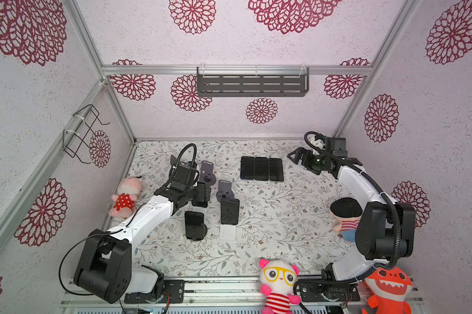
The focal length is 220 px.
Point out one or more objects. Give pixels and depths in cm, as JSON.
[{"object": "black phone", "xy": [248, 164], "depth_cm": 113.0}, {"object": "black round phone stand", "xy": [205, 230], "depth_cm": 90.1}, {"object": "silver phone stand", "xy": [204, 210], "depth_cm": 94.7}, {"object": "white phone stand", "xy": [227, 232], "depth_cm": 89.2}, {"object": "black phone", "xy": [195, 228], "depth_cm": 97.3}]
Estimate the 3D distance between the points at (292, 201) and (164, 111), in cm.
78.7
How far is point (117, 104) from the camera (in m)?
1.068
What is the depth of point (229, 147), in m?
1.208
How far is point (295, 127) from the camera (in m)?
1.247
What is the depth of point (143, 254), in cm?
84.0
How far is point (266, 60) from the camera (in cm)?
93.3
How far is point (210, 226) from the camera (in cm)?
91.5
